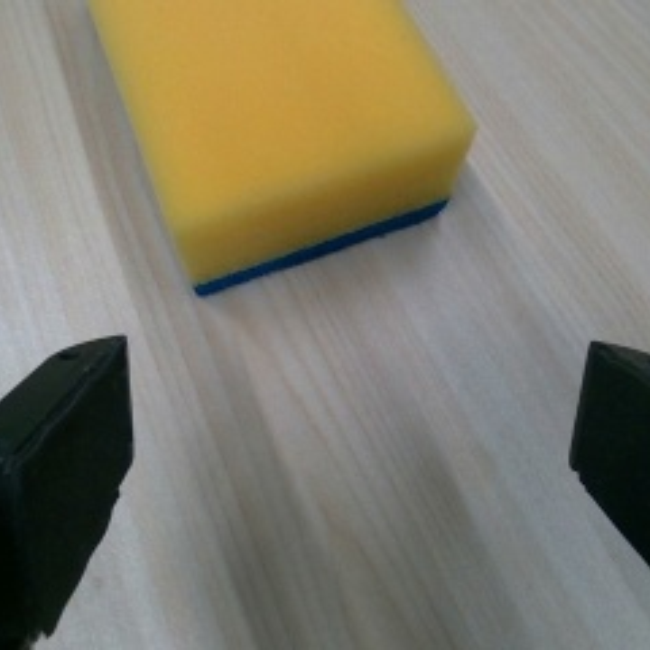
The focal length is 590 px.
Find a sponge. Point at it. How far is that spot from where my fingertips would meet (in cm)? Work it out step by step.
Where the fingertips would meet: at (340, 358), depth ≈ 11.2 cm
Sponge: at (301, 120), depth ≈ 12.8 cm
Ahead = object depth − fingertip depth = 12.8 − 11.2 = 1.6 cm
Right of the fingertips ≈ -0.7 cm
Down from the fingertips ≈ -5.1 cm
Distance = √(ahead² + right² + down²) = √(1.6² + (-0.7)² + (-5.1)²) = 5.4 cm
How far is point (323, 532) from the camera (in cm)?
13.2
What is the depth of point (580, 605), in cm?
12.8
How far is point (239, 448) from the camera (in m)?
0.138
